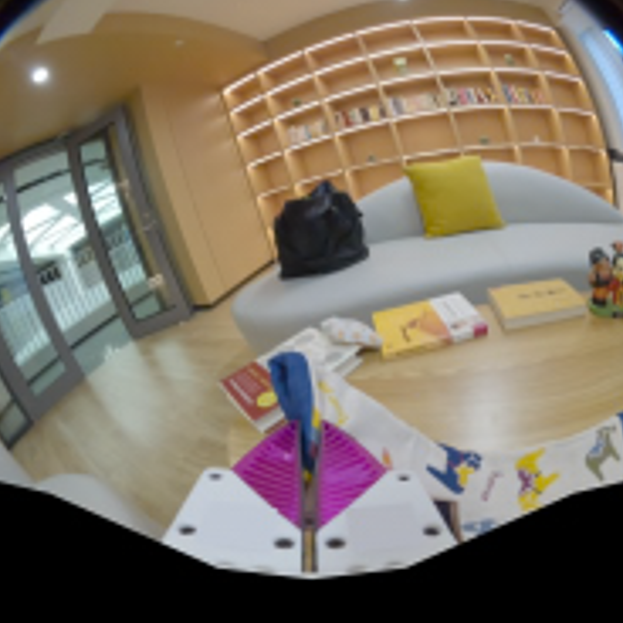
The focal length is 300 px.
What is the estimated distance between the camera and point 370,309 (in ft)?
3.001

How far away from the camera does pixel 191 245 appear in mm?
2294

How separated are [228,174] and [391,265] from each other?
2273 millimetres

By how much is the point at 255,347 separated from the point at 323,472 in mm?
1085

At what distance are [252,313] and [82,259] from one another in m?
2.432

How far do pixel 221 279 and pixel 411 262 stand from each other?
1967 millimetres

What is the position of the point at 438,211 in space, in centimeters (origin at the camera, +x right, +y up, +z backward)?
(57.9, 45.5, -121.1)

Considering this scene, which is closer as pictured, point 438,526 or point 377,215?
point 438,526

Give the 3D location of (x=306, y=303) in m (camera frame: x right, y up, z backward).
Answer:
(-0.017, 0.028, -0.973)

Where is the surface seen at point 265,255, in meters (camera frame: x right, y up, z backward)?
(-0.493, 0.604, -3.140)

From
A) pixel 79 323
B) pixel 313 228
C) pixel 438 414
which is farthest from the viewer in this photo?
pixel 79 323

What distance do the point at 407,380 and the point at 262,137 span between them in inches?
127.77

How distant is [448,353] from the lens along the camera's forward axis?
17.91 inches

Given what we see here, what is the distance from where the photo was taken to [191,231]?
2.287 m

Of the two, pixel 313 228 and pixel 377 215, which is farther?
pixel 377 215

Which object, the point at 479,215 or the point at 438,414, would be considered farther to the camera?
the point at 479,215

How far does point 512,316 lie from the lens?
440 millimetres

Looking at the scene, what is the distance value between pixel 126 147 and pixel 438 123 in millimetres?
2787

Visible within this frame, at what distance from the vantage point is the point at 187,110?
210.8cm

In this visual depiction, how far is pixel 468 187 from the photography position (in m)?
1.143

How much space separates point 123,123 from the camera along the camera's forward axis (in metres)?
1.752

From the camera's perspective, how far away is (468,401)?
1.151 feet

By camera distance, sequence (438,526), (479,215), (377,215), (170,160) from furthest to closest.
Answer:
(170,160)
(377,215)
(479,215)
(438,526)
